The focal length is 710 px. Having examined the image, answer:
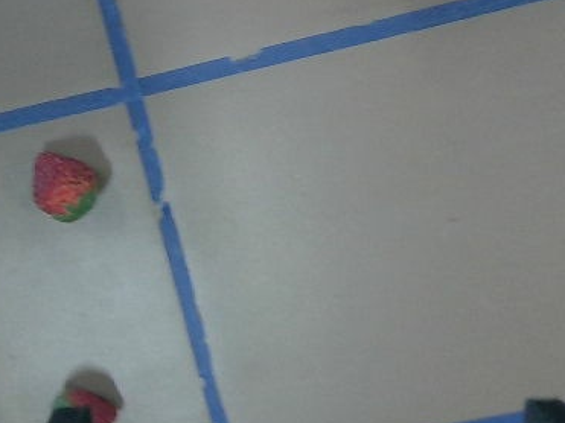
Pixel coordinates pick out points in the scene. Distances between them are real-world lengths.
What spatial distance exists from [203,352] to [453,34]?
0.727ft

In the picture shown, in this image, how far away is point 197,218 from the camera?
38.5cm

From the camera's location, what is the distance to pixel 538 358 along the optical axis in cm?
41.1

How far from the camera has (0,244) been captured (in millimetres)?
389

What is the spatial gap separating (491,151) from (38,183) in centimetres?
23.4

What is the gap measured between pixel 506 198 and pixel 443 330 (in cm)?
8.3

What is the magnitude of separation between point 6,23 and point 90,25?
1.71 inches

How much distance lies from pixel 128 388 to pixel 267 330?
0.09 m

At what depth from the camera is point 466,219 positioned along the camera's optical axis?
386 mm

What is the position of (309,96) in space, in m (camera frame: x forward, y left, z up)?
(0.365, -0.014, 0.060)

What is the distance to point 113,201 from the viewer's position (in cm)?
38.2

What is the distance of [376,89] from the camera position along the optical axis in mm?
364

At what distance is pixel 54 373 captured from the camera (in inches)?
16.28

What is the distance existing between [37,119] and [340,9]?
0.17m

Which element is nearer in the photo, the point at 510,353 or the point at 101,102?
the point at 101,102

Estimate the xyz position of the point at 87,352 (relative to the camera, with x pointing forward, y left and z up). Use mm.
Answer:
(409, 112, -81)

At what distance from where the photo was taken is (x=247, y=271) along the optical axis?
1.295ft

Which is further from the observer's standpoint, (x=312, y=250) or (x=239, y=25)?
(x=312, y=250)

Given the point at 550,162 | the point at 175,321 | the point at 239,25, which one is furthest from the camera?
the point at 175,321

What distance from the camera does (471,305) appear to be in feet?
1.31

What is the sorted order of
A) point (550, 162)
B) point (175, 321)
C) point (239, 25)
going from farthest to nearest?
point (175, 321) → point (550, 162) → point (239, 25)

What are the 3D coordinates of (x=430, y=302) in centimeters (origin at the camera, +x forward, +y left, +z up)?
(40.0, -8.2, -5.0)

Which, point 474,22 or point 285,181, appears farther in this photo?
point 285,181
